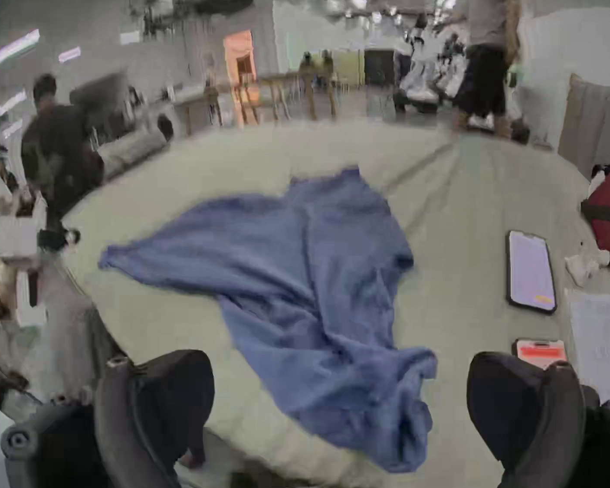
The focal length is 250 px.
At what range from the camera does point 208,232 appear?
1.508 ft

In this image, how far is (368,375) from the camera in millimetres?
195

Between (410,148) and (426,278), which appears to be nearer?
(426,278)

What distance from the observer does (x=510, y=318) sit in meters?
0.22

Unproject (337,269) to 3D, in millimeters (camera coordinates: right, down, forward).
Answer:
(43, 33, 320)

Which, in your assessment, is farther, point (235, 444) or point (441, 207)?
point (441, 207)

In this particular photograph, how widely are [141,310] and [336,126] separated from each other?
99.7 centimetres

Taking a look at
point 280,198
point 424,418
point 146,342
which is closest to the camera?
point 424,418

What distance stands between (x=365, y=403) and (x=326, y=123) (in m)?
1.16

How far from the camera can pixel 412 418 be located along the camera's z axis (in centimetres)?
15.3

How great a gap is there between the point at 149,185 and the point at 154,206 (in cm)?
28.2

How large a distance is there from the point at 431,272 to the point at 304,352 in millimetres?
197

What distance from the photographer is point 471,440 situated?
13.8 cm

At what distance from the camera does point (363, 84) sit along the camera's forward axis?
6.74m

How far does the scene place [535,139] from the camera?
191.7cm

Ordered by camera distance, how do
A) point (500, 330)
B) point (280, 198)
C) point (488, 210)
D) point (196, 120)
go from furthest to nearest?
1. point (196, 120)
2. point (280, 198)
3. point (488, 210)
4. point (500, 330)

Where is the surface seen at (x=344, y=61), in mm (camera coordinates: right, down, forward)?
(1033, -5730, 6298)

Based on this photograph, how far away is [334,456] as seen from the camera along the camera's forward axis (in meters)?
0.16

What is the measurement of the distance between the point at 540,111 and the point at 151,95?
8.73 meters

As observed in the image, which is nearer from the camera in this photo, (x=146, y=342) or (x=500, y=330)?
(x=500, y=330)

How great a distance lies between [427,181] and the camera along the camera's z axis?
49.4 cm

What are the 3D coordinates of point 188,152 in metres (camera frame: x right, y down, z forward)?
(-0.602, -0.449, 1.113)

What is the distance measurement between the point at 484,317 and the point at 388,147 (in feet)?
2.02
